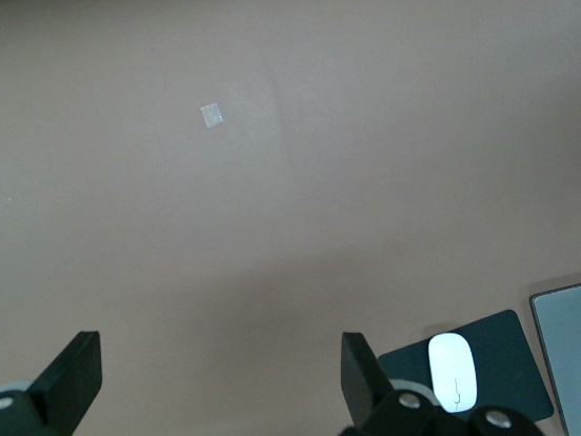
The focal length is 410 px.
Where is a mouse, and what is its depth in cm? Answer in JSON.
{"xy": [454, 370], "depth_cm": 56.0}
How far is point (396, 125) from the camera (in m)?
0.57
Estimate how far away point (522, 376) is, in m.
0.57
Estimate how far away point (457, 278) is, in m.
0.57
